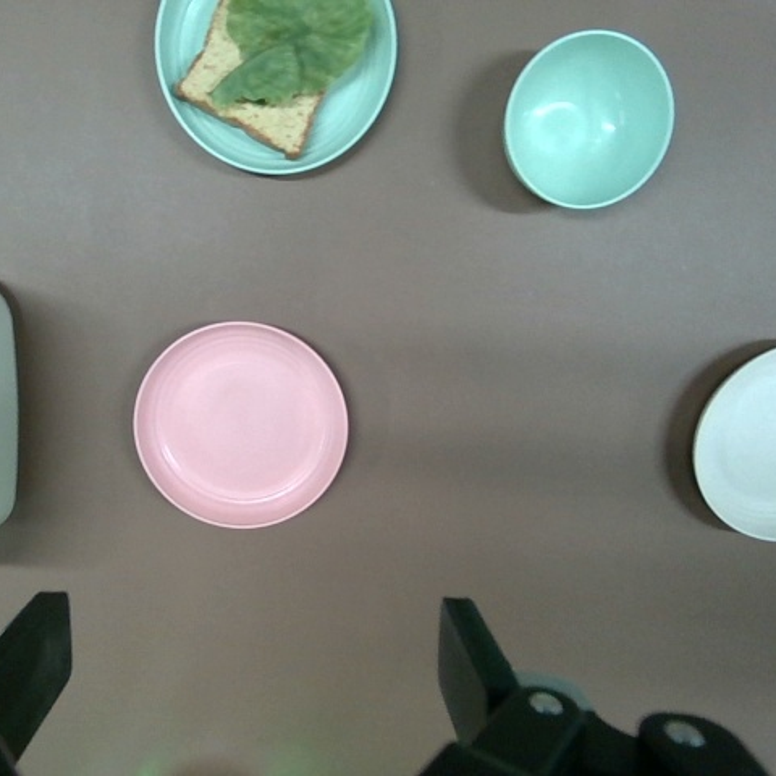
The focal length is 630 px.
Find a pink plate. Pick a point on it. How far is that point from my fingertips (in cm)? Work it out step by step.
Where the fingertips would meet: pixel (256, 631), depth ≈ 16.4 cm
Pink plate: pixel (243, 416), depth ≈ 60.0 cm
Ahead = object depth - fingertip depth = 60.0 - 16.4 = 43.6 cm
Right of the fingertips ≈ -4.0 cm
Down from the fingertips ≈ -4.2 cm
Straight-line distance = sqrt(ahead^2 + right^2 + down^2) = sqrt(43.6^2 + (-4.0)^2 + (-4.2)^2) = 44.0 cm
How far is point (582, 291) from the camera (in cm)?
57.6
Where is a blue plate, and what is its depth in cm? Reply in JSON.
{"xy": [353, 104], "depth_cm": 53.2}
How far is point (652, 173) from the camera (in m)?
0.555
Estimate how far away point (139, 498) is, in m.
0.622
